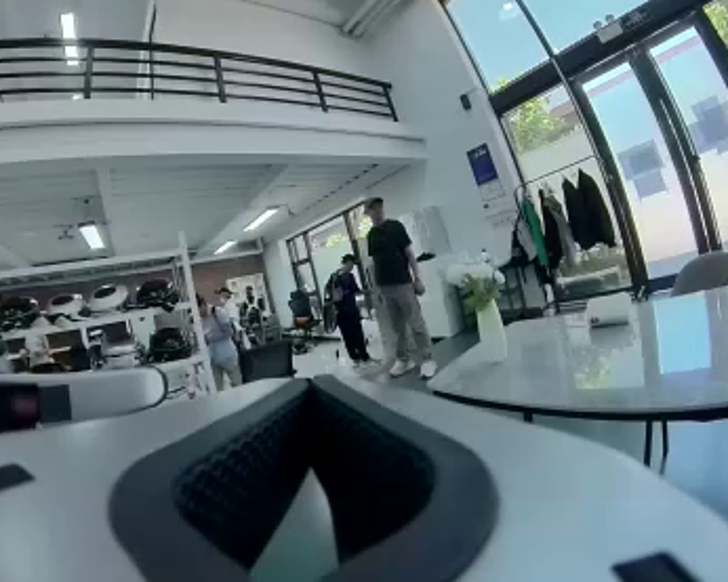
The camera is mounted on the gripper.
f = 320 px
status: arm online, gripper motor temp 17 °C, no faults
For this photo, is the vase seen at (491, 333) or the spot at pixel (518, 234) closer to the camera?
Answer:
The vase seen at (491, 333) sits closer.
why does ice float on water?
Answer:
Ice is less dense than liquid water because its molecules spread out into an open crystal structure when it freezes.
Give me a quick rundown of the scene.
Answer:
It's a bright, high-ceilinged indoor space with an upper level, shelving on the left and tall glass doors on the right. Several people are standing in the background, and there's a table and some flowers nearby. Part of the gripper fills the bottom of the view.
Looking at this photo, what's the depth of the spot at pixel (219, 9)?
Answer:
It's roughly 2.78 meters from the lens.
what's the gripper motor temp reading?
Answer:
The gripper motor temp is 17 °C.
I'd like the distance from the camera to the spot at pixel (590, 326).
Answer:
Somewhere near 1.01 meters.
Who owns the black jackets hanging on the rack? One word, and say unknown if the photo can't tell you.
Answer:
Unknown
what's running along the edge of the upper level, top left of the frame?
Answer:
a dark metal railing
